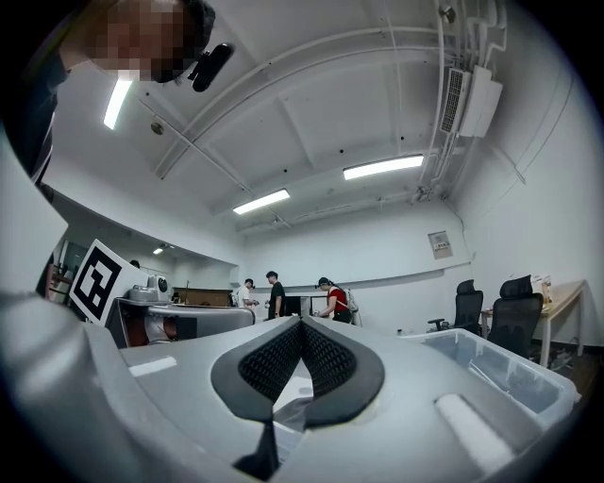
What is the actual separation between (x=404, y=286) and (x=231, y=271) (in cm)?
432.4

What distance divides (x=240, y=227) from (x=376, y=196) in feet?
11.725

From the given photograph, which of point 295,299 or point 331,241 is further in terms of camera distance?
point 331,241

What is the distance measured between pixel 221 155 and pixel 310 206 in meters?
2.064

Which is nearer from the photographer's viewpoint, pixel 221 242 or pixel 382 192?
pixel 382 192

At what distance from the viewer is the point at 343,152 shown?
6.941 ft

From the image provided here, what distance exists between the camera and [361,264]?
276.2 centimetres

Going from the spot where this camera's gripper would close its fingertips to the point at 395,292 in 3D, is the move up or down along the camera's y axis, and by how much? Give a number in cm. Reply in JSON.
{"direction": "down", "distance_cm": 88.7}

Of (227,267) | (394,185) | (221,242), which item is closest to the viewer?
(394,185)

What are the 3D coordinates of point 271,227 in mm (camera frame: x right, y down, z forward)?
(-850, -450, 3805)

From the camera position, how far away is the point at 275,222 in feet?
11.029

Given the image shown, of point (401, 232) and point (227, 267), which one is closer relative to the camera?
point (401, 232)

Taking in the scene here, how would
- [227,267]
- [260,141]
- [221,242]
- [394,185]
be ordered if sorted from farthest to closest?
1. [227,267]
2. [221,242]
3. [394,185]
4. [260,141]

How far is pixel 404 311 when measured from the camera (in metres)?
2.210

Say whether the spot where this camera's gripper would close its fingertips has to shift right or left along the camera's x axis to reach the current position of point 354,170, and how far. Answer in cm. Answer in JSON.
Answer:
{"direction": "right", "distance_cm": 72.3}

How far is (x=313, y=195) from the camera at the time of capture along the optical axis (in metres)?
3.006

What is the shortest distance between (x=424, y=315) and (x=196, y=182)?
5258 mm

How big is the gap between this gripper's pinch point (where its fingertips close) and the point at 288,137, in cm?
246.3

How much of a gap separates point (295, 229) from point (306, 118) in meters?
2.470

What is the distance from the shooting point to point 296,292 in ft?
10.527

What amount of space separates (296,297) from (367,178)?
2.693 metres

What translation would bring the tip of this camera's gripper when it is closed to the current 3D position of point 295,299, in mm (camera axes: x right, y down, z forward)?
(-118, 989, 2469)

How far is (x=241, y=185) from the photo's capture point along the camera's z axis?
2281mm

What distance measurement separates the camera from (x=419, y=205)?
2.550 m

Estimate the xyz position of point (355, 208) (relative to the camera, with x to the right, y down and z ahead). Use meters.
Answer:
(1.204, -0.808, 3.078)

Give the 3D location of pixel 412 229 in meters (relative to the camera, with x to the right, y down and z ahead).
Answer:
(2.273, -0.302, 2.492)

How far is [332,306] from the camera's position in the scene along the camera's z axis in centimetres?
205.8
